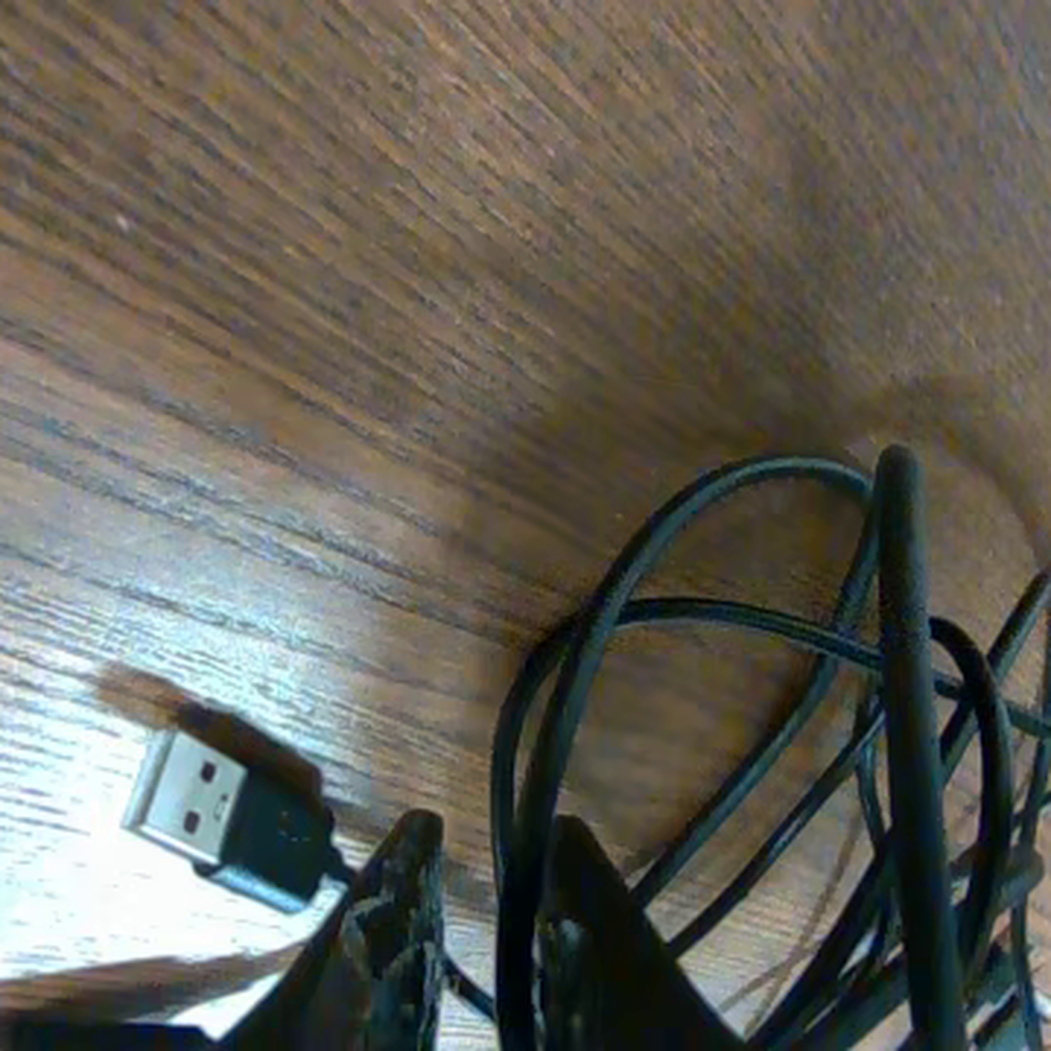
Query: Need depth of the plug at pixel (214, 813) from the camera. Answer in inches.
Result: 4.6 inches
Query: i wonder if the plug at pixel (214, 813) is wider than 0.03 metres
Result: no
